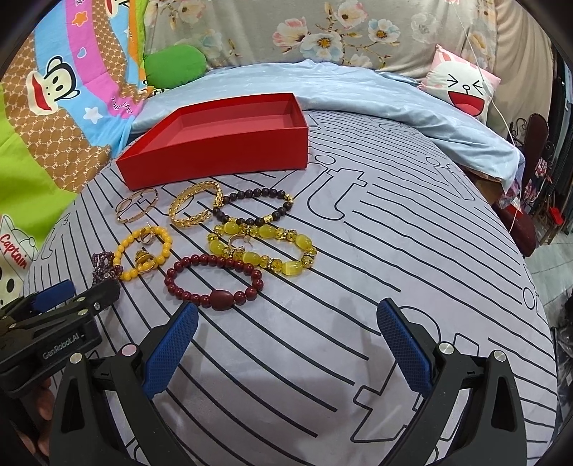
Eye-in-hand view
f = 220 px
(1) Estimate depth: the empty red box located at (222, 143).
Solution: about 8.3 inches
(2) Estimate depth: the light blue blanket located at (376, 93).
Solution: about 19.2 inches
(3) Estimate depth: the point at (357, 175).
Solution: about 9.4 inches
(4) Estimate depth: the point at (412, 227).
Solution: about 7.2 inches
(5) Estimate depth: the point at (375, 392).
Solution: about 3.9 inches
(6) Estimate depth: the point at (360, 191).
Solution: about 8.6 inches
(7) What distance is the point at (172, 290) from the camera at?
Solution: about 5.7 inches
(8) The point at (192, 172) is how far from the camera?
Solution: about 9.2 inches
